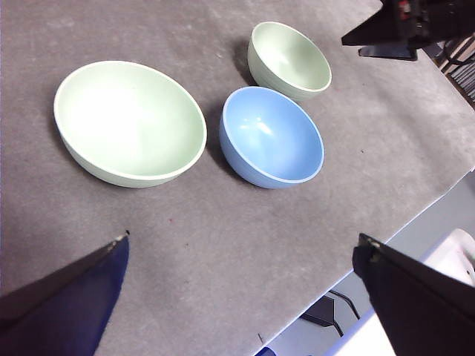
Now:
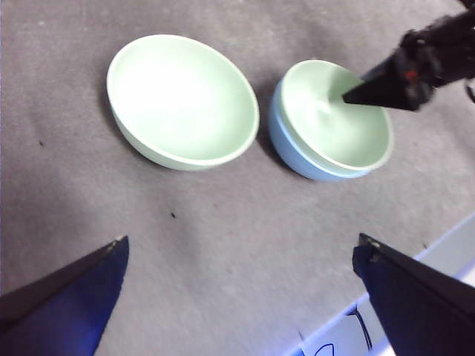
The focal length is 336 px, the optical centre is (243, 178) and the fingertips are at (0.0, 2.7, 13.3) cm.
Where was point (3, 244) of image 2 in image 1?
out of view
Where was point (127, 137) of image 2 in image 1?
[77, 160]
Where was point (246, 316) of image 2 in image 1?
[204, 323]
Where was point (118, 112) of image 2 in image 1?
[67, 136]
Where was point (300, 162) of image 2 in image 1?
[252, 173]
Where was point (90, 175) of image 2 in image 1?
[41, 199]
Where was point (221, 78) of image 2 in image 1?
[170, 98]
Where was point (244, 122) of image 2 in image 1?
[194, 138]
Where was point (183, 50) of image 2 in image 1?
[130, 74]
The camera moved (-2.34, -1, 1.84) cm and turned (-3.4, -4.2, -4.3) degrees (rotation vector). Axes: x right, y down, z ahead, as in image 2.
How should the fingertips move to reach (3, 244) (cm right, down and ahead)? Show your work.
Match in image 1: out of view, so can't triangulate
Estimated depth ~ 24.6 cm
Right of the camera = (x - centre x) * depth / focal length = (3 - 243) * 24.6 / 336 = -17.6 cm
Down from the camera = (y - centre y) * depth / focal length = (244 - 178) * 24.6 / 336 = 4.8 cm
From the fingertips = (right, down, depth) - fingertips = (-17.6, 4.8, 24.6) - (0.0, 2.7, 13.3) = (-17.6, 2.1, 11.3) cm
Is that point where the fingertips would close? no
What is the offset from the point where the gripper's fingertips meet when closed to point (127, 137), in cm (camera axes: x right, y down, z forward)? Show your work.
Match in image 1: (77, 160)
Lens distortion: small
With the camera's turn undone = (77, 160) rotated by (3.4, 4.2, 4.3) degrees = (108, 130)
Shift in x = 108 - 127 = -19 px
Pixels from centre = 108 - 243 = -135 px
Depth = (focal length * move right - pixels from centre * move ahead) / shift = (336 * (-2.34) - (-135) * 1.84) / (-19) = (-786.24 - (-248.4)) / (-19) = -537.84 / (-19) = 28.3 cm
Right of the camera = (x - centre x) * depth / focal length = (127 - 243) * 28.3 / 336 = -9.8 cm
Down from the camera = (y - centre y) * depth / focal length = (137 - 178) * 28.3 / 336 = -3.5 cm
From the fingertips = (right, down, depth) - fingertips = (-9.8, -3.5, 28.3) - (0.0, 2.7, 13.3) = (-9.8, -6.2, 15.0) cm
Is that point where the fingertips would close? no
